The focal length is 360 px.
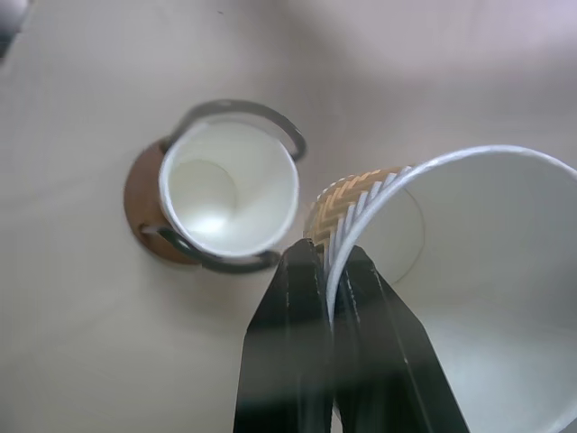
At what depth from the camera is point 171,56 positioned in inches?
11.13

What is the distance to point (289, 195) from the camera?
220mm

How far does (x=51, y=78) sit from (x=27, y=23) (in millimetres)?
38

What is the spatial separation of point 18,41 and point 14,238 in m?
0.135

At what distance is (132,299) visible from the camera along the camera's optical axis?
0.886 feet

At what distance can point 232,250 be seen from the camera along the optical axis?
0.688 ft

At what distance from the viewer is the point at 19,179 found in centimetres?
24.1

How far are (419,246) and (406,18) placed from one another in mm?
368

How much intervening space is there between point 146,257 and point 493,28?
1.704 feet

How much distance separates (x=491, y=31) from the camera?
1.536ft

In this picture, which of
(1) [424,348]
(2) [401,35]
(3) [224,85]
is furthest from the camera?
(2) [401,35]

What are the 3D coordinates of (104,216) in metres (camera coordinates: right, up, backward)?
(-0.133, 0.000, -0.262)

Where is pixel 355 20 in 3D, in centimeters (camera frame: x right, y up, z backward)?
(7.5, 20.4, -36.7)

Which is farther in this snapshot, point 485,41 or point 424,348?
point 485,41

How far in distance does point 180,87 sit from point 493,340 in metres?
0.271

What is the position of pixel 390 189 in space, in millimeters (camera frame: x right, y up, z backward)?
(21, 5, -71)

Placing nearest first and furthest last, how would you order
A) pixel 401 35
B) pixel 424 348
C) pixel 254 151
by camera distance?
pixel 424 348, pixel 254 151, pixel 401 35

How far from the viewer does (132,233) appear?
0.269 m

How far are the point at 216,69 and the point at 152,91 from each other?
57 millimetres

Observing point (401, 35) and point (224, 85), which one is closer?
point (224, 85)

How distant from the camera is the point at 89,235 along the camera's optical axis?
25.8cm

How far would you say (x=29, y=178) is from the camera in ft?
0.798

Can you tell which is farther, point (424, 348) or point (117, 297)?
point (117, 297)
